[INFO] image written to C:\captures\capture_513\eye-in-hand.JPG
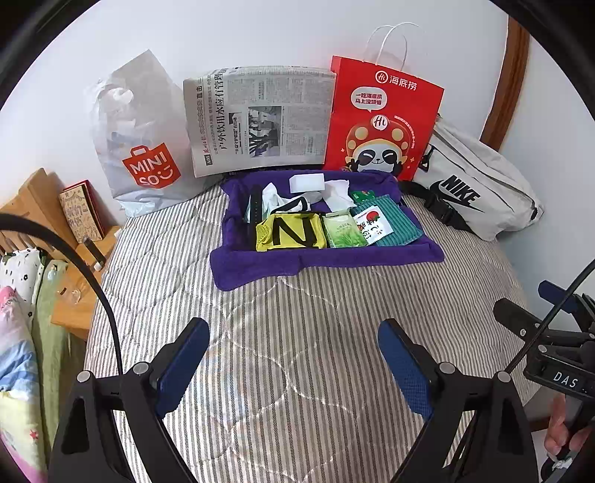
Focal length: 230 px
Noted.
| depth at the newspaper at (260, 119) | 14 inches. |
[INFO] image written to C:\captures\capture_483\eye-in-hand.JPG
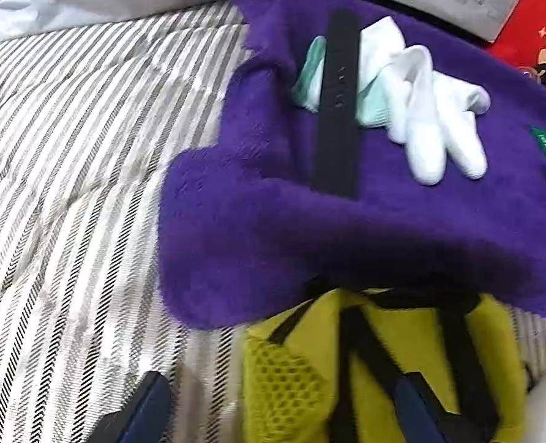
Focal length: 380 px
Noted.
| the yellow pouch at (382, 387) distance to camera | 4 inches. |
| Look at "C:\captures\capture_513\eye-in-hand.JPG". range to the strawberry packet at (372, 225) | 15 inches. |
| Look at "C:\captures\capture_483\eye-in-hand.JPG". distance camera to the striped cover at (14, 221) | 5 inches. |
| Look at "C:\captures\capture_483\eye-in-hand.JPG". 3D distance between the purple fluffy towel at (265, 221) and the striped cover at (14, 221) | 4 inches. |
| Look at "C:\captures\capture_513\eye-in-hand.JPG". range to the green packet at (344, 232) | 14 inches. |
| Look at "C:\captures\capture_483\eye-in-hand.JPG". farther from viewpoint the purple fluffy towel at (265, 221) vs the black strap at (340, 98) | The black strap. |
